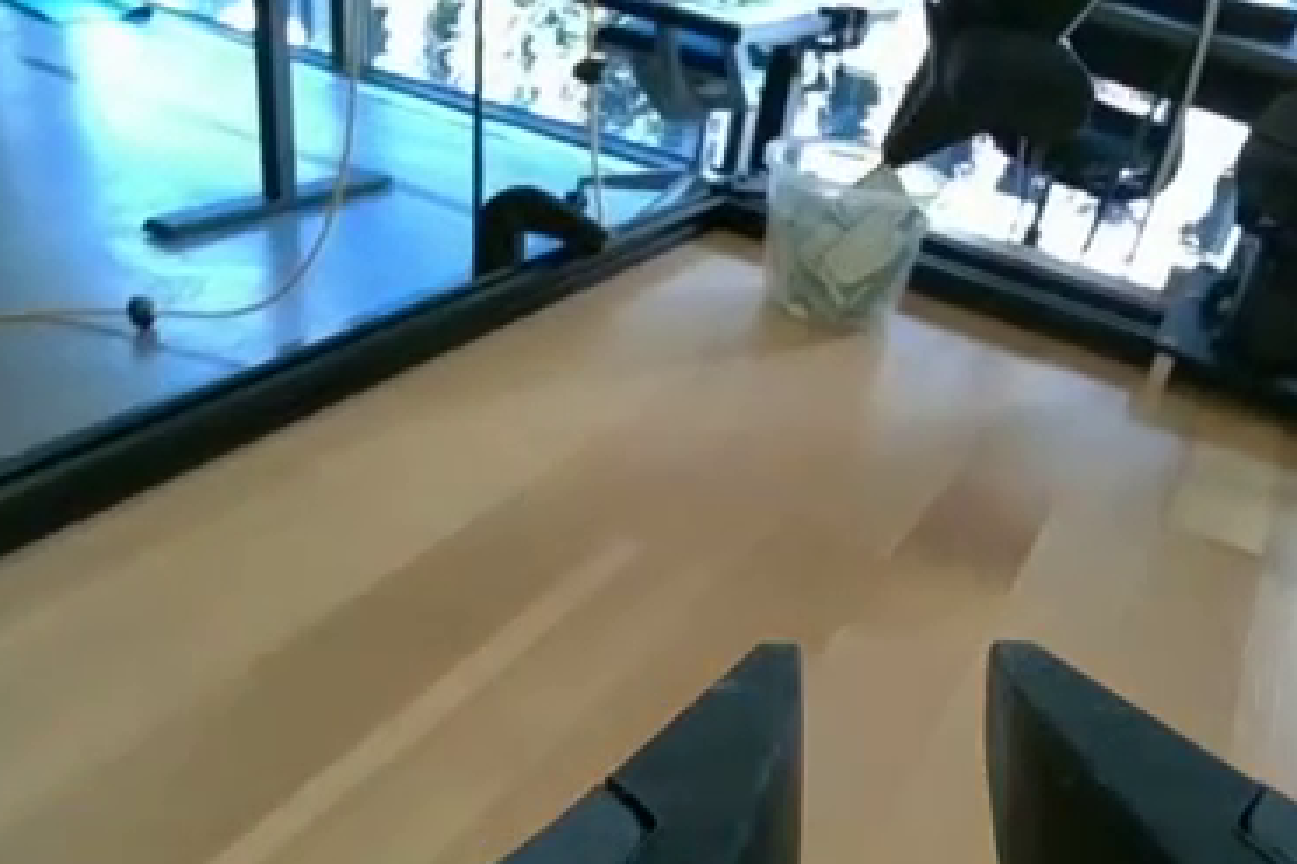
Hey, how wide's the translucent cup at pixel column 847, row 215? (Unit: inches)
3.5 in
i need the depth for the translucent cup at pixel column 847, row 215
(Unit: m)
I'd estimate 0.625 m.
